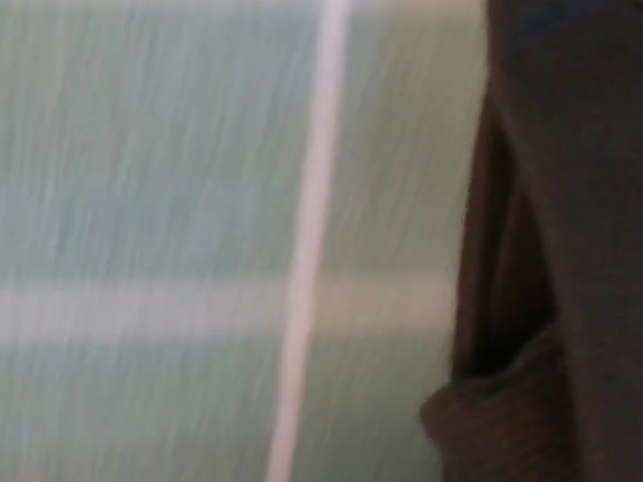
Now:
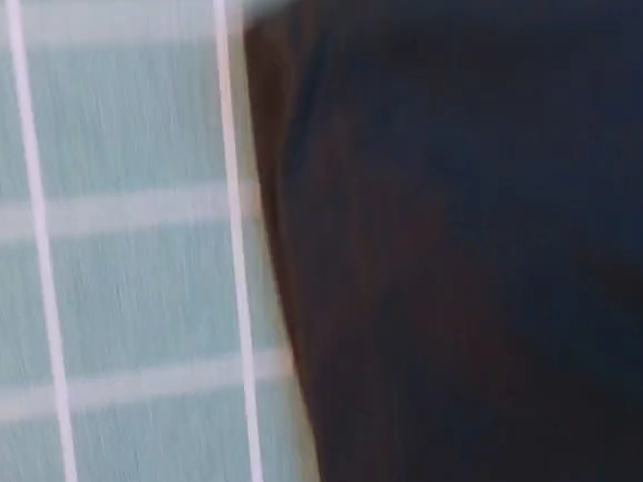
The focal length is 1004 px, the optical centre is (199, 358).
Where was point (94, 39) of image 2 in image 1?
out of view
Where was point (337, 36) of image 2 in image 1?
out of view
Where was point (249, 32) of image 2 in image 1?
out of view
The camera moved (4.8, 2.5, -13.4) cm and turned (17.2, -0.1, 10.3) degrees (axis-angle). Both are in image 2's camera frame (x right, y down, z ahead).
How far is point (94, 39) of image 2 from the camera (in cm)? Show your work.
Same point in image 1: out of view, so can't triangulate
Estimated depth ≈ 23.4 cm
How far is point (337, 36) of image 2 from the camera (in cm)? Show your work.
Same point in image 1: out of view, so can't triangulate
Estimated depth ≈ 24.6 cm
